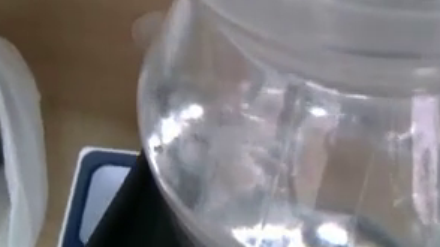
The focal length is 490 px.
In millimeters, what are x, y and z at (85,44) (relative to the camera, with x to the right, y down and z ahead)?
(-140, -84, 537)

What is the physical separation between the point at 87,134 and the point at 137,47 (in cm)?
11.2

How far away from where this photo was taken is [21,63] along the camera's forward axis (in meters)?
0.476

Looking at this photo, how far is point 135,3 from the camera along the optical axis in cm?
56.3

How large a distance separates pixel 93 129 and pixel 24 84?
0.073 m

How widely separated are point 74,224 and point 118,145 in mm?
99

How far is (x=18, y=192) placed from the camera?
393 mm

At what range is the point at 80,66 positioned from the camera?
52.4 cm

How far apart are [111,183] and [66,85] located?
149 mm

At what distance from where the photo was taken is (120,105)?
0.501 meters

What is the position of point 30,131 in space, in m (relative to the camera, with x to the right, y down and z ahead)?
(-0.165, 0.007, 0.445)

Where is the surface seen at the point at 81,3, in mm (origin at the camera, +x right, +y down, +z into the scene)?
(-151, -132, 562)

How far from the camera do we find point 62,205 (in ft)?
1.481

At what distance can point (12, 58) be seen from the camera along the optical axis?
465 millimetres

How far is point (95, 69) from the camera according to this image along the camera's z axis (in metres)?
0.522

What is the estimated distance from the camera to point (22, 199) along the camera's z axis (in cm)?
39.6
